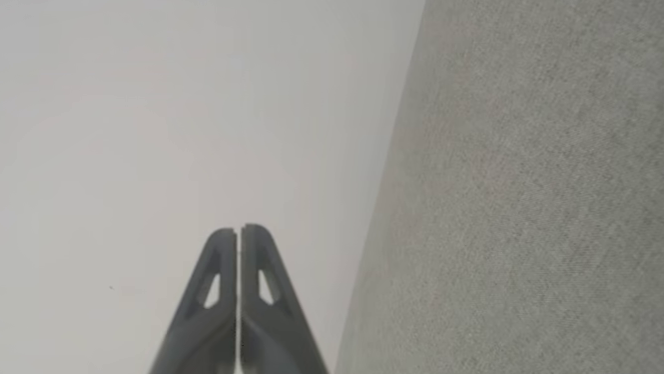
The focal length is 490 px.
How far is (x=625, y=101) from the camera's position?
0.598 feet

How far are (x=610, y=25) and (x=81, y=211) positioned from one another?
523 millimetres

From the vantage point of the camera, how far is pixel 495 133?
257 mm

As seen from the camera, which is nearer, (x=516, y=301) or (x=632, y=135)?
(x=632, y=135)

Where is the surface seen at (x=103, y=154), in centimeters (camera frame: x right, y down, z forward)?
(-25.1, -3.4, 50.7)

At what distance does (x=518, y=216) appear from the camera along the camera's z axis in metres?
0.238

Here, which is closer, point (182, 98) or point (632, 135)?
point (632, 135)

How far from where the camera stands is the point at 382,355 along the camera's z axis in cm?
41.2

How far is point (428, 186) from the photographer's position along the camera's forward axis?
13.07 inches

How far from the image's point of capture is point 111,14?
44.4 centimetres

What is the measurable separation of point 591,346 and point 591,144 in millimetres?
72

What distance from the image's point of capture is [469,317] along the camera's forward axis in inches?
10.85

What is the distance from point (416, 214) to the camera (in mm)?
352

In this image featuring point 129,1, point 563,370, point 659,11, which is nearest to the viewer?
point 659,11

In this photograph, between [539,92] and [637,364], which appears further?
[539,92]

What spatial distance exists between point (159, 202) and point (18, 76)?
206 mm

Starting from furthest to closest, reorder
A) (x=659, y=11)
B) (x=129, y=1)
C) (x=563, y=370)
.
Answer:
(x=129, y=1) → (x=563, y=370) → (x=659, y=11)

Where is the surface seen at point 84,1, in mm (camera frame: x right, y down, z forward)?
(-238, -180, 432)

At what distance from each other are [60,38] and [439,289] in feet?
1.341

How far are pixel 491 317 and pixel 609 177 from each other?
0.097 metres

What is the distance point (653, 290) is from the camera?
174 mm

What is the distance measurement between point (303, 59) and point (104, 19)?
0.208m

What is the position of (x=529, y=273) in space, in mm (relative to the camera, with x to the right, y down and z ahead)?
(81, 36, 230)
